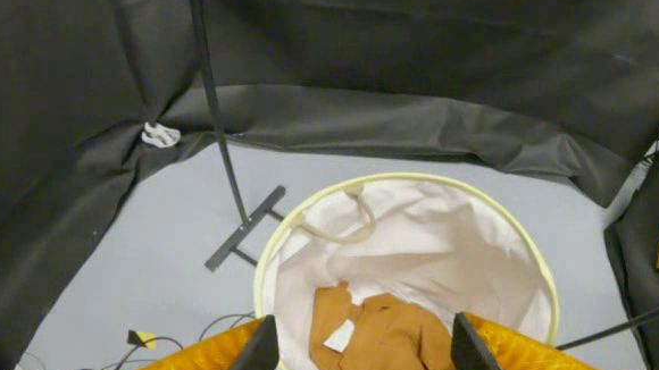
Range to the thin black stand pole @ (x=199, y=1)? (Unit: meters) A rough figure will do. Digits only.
0.39
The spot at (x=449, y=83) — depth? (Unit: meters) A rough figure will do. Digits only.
0.89
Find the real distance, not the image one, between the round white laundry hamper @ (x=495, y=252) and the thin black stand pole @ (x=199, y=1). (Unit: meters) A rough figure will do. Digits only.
0.56
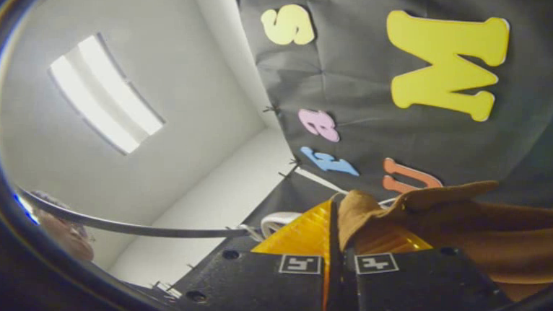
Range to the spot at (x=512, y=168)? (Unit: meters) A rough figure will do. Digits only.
0.37
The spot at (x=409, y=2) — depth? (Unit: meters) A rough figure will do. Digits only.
0.26
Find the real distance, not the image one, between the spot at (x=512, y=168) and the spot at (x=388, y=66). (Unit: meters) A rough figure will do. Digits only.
0.57
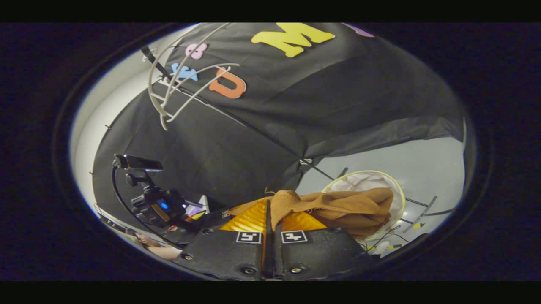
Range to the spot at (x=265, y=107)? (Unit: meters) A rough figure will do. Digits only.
0.78
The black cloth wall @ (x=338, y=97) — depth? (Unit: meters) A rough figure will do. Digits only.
0.62
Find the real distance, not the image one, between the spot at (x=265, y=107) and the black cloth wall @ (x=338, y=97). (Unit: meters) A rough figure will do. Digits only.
0.50
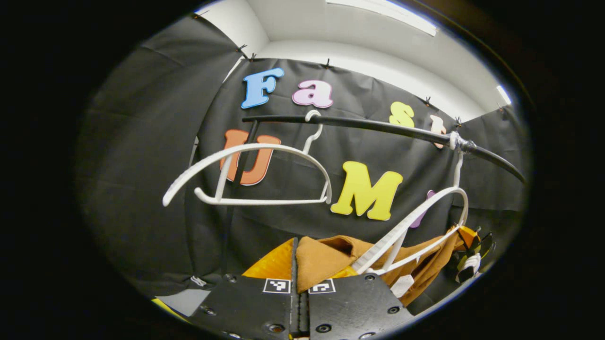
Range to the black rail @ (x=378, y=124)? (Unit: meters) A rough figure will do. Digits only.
0.19
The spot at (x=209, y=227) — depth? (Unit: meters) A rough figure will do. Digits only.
0.70
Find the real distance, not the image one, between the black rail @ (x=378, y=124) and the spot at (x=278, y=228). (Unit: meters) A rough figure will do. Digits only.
0.65
